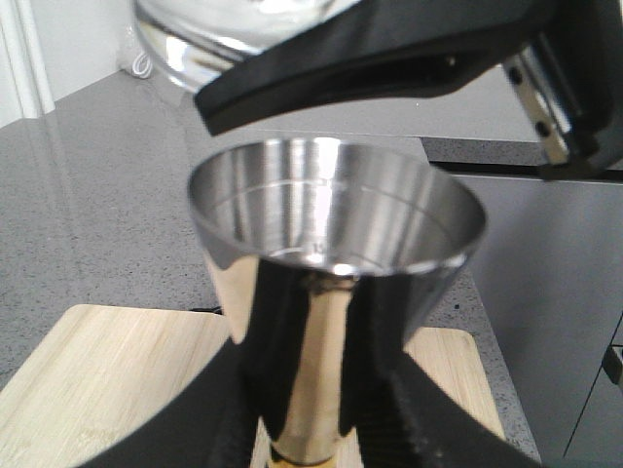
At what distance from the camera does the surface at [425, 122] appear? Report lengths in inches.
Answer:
Roughly 31.0 inches.
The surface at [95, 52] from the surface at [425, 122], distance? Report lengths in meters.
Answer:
I'd say 0.637 meters.
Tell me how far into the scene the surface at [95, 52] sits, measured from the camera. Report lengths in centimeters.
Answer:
I'd estimate 92.9 centimeters.
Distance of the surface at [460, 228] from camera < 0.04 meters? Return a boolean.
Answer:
false
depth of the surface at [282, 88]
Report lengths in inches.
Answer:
3.8 inches.
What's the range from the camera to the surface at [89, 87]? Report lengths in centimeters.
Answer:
Somewhere near 90.3 centimeters.
